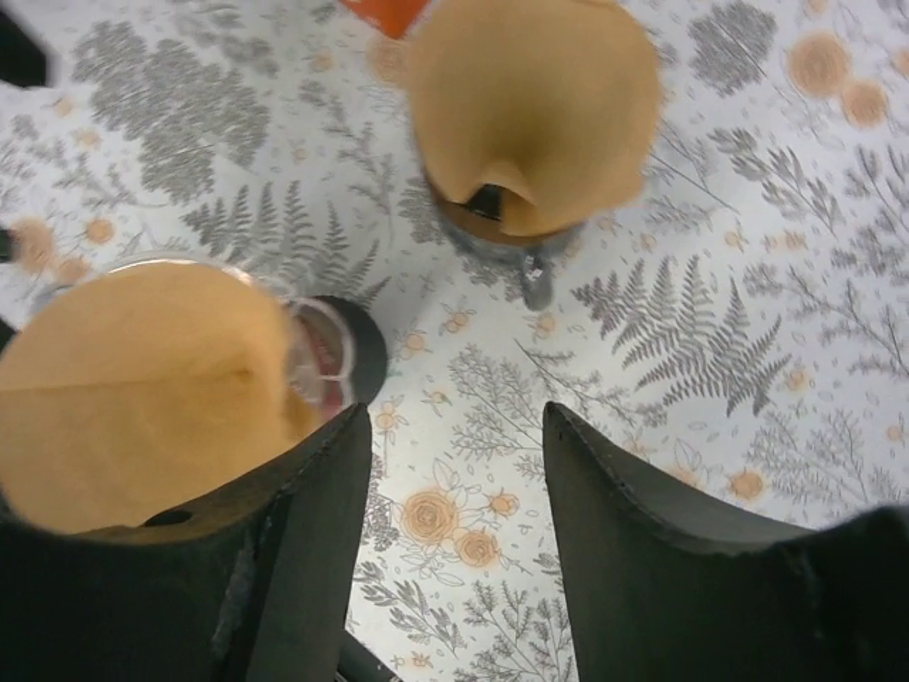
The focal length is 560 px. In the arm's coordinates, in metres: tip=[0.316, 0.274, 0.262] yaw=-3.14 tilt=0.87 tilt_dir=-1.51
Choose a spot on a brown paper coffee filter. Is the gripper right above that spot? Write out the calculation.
Brown paper coffee filter: pixel (534, 93)
Spot straight below the gripper: (481, 374)
Error right in the picture ≈ 0.029 m
Error up in the picture ≈ 0.134 m
Picture right, in the arm's axes = (cos(yaw), sin(yaw)) = (cos(-3.14), sin(-3.14)) = (-1.000, -0.002)
Picture up, in the arm's axes = (-sin(yaw), cos(yaw)) = (0.002, -1.000)
Move = error right · picture right + error up · picture up = 0.029 · (-1.000, -0.002) + 0.134 · (0.002, -1.000) = (-0.029, -0.134) m
Goal = tip + move = (0.316, 0.274) + (-0.029, -0.134) = (0.287, 0.140) m
Distance to move = √((-0.029)² + (-0.134)²) = 0.137 m
Lined up (within 0.02 m)? 0.137 ≥ 0.02, so no
